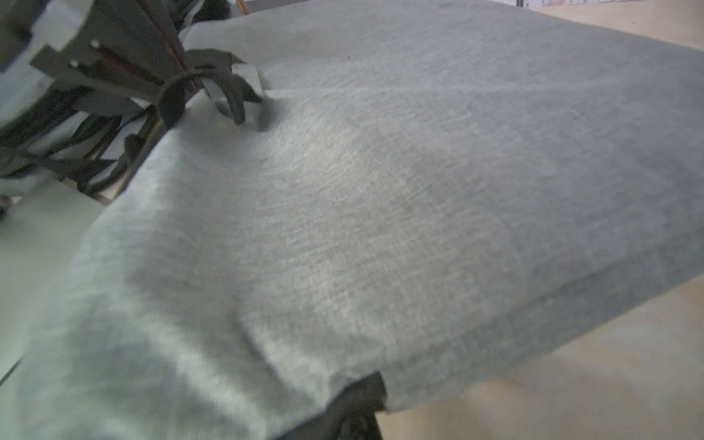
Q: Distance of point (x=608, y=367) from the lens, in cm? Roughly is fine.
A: approximately 11 centimetres
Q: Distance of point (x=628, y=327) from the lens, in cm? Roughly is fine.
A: approximately 11 centimetres
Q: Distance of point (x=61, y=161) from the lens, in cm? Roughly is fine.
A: approximately 26 centimetres
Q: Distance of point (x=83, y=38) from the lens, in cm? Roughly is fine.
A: approximately 12 centimetres
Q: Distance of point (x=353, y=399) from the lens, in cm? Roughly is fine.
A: approximately 7 centimetres
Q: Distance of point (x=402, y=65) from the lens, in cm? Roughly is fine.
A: approximately 15 centimetres
